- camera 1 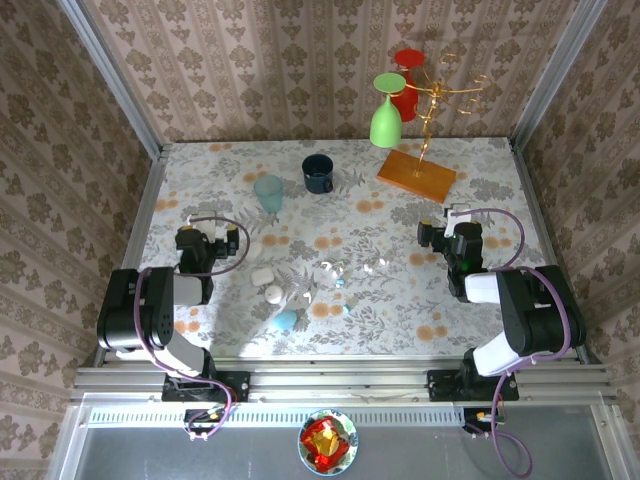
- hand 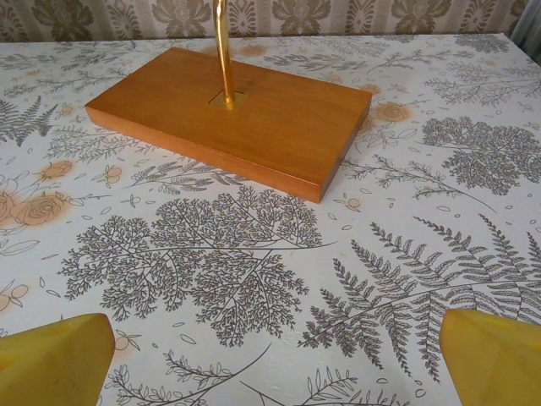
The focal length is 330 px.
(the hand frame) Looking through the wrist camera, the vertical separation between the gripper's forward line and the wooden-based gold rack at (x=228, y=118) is 0.9 in up.
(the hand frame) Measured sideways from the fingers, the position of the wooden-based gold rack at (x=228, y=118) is 1.4 in to the left.
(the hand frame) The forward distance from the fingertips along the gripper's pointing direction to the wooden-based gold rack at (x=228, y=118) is 7.6 in.
